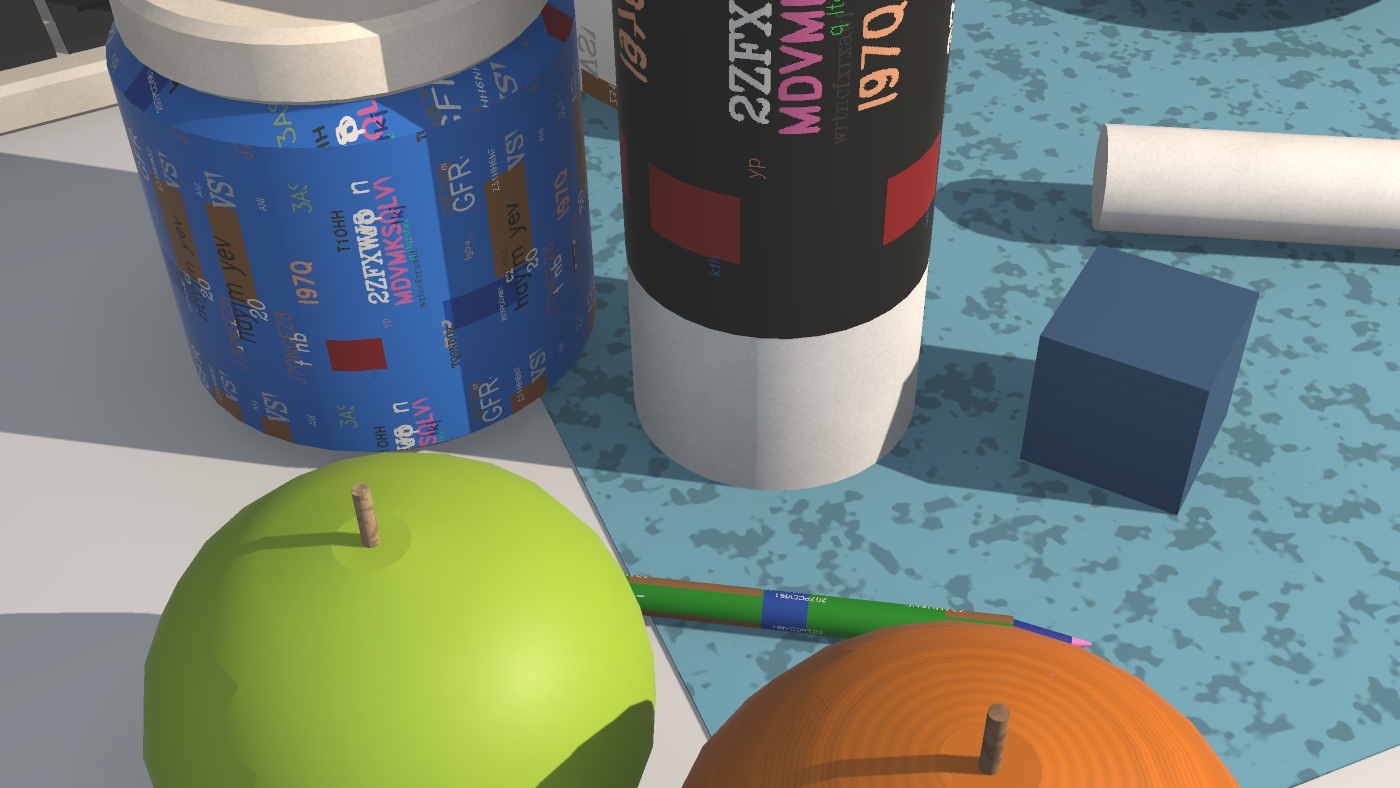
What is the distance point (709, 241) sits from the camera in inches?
11.56

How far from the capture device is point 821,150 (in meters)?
0.278

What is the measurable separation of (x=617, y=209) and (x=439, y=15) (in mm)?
127

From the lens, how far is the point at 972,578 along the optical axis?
31.4cm

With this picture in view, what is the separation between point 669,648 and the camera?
0.302 metres

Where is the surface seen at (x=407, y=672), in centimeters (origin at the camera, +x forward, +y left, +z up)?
(21.7, 3.8, -3.7)

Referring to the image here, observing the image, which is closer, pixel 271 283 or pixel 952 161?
pixel 271 283

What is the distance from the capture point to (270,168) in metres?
0.288

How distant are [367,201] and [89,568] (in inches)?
3.70

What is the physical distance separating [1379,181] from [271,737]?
275 millimetres

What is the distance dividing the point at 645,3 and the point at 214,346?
11.8 cm

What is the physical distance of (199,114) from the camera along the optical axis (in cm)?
28.8

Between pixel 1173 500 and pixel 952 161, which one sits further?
pixel 952 161

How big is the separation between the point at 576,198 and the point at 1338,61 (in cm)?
23.6

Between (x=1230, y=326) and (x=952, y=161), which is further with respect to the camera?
(x=952, y=161)

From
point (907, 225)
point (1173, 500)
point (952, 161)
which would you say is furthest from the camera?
point (952, 161)

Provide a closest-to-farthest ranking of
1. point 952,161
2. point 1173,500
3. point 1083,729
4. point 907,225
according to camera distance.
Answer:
1. point 1083,729
2. point 907,225
3. point 1173,500
4. point 952,161

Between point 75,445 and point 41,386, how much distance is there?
0.023 m

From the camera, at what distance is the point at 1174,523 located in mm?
323

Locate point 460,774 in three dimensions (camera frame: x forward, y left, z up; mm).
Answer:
(216, 31, -50)

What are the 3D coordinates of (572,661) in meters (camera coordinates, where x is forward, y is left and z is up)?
(0.227, 0.018, -0.037)

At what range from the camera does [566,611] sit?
23.0cm

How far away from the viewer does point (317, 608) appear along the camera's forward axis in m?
0.221
